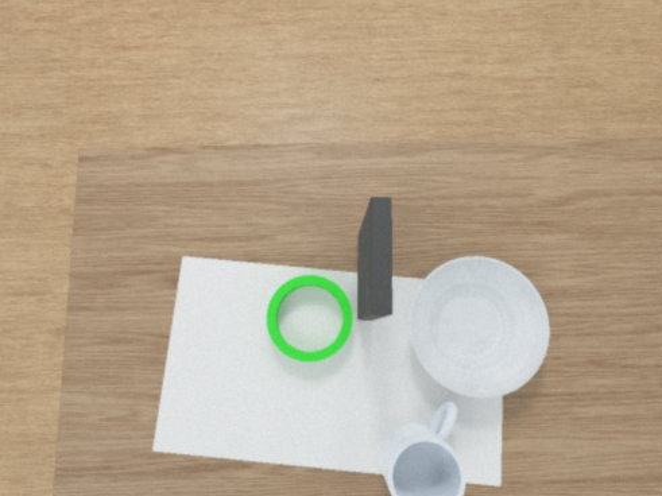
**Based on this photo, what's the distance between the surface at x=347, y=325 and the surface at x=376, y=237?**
14.6 centimeters

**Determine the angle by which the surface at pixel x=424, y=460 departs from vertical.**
90 deg

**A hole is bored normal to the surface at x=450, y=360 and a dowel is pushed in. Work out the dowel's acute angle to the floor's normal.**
39 deg

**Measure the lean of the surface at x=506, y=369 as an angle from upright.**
50 deg

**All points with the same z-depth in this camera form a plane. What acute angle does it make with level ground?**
12 deg

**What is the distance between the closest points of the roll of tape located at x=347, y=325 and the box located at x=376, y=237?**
0.7 centimeters

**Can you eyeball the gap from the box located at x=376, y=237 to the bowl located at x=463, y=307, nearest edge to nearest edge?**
3.5 centimeters

